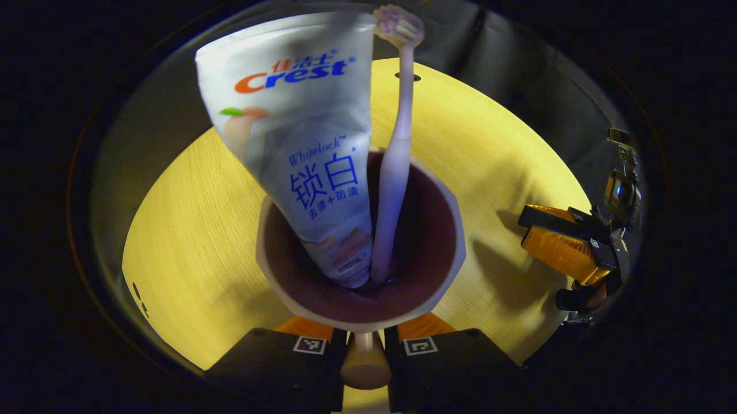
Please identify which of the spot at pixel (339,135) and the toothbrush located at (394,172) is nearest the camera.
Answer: The spot at pixel (339,135)
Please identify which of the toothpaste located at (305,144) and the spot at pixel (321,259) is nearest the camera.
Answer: The toothpaste located at (305,144)
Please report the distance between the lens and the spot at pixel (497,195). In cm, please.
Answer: 20.0 centimetres
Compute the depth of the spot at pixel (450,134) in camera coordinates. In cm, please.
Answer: 23.1 centimetres
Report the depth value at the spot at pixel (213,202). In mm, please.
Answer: 170 millimetres
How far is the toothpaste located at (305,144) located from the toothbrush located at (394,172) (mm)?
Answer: 39 millimetres
